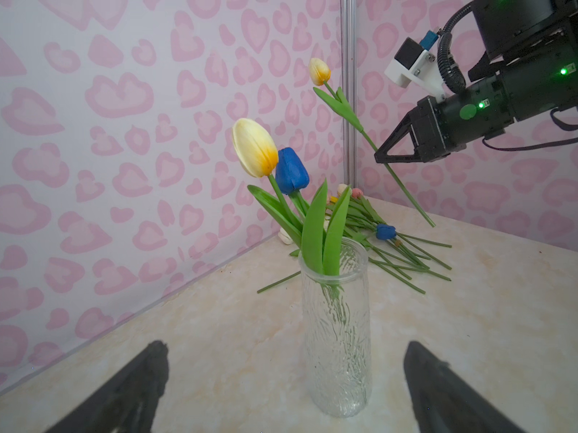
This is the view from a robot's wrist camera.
Operator: What lateral offset do the fingertips have to make up to be aligned with the blue tulip near column 292, row 170? Answer in metres.
Robot: right 0.012 meters
Operator: How far in front of the end effector tip, along its axis, is the cream-yellow tulip near column 253, row 148? Answer in metres.
Robot: roughly 0.127 meters
Operator: to point at the cream-yellow tulip near column 253, row 148 how must the gripper move in left right and up down
Answer in metres.
Robot: left 0.020 meters, up 0.048 meters
Operator: What's the vertical misalignment between the gripper heading and the blue tulip near column 292, row 170, seen in the wrist cam? Answer in metres.
Robot: up 0.022 meters
Operator: From the tips of the fingers, how far forward along the approach axis is the blue tulip near column 292, row 170? Answer in metres.
Robot: roughly 0.158 meters
